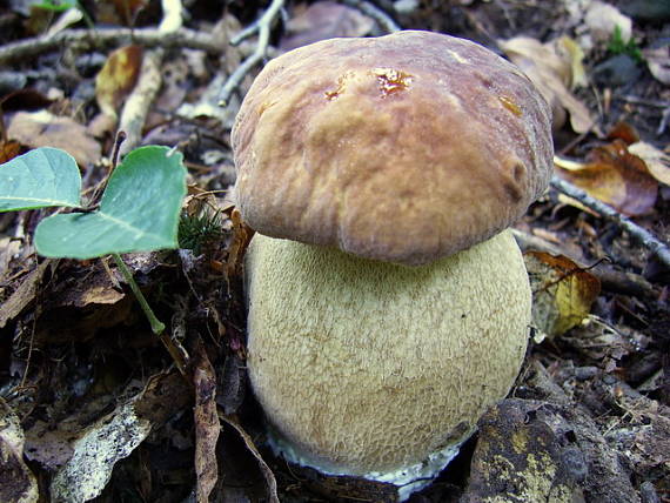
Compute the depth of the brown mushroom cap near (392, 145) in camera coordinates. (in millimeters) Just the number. 178
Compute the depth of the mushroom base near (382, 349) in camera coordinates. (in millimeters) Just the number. 202
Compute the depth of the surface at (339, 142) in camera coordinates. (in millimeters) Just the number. 181
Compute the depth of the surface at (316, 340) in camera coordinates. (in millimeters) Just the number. 207
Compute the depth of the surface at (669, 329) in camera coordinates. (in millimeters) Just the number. 251
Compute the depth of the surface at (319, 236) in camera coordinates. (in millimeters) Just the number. 184
